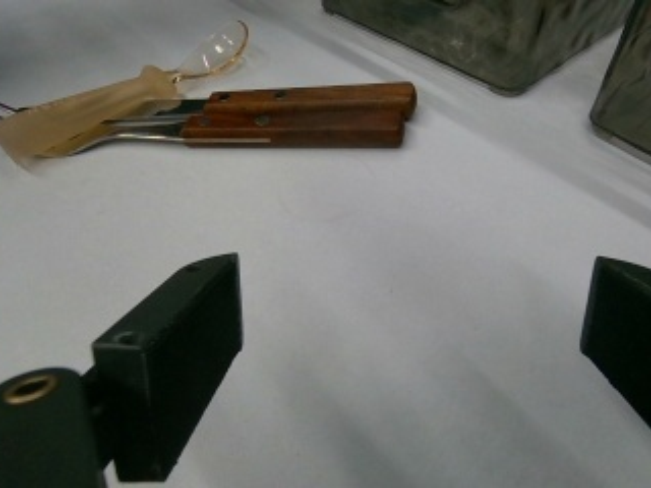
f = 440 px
Who is nearer to the camera, point (635, 206) or point (499, 434)?
point (499, 434)
Checking: how far is point (456, 43) from my camera right now (cm)?
20.5 centimeters
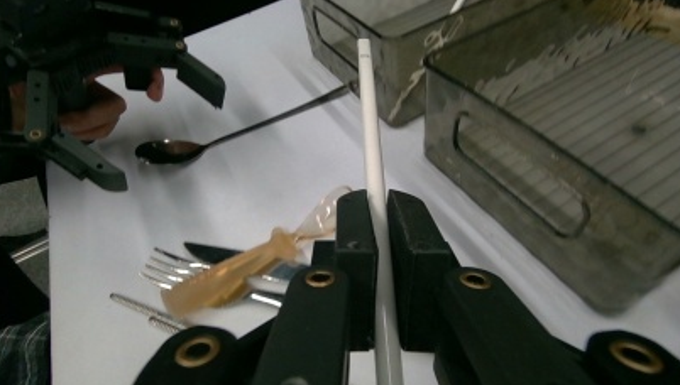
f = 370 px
Who is nearer to the camera, point (120, 59) or point (75, 211)?
point (120, 59)
Checking: how far is point (254, 186) from my camera right now (cm)?
27.5 centimeters
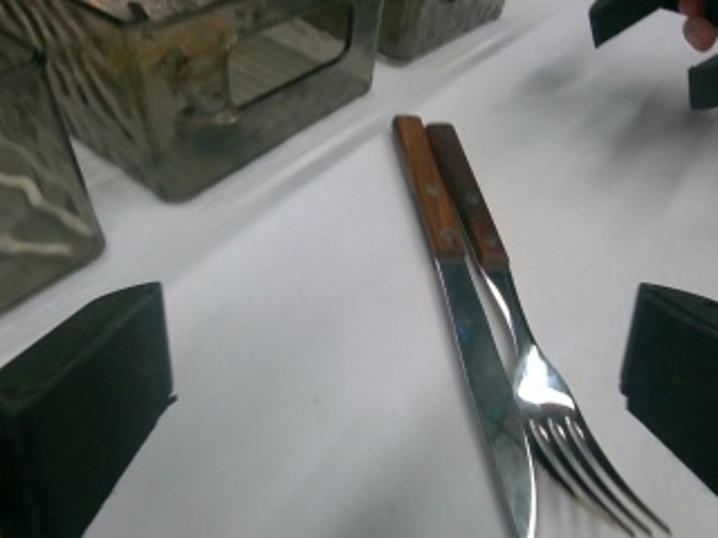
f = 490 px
Who is nearer to the camera, point (434, 460) or point (496, 234)?
point (434, 460)
Checking: how far is point (212, 48) from my camera right now (cm)?
17.8 centimeters
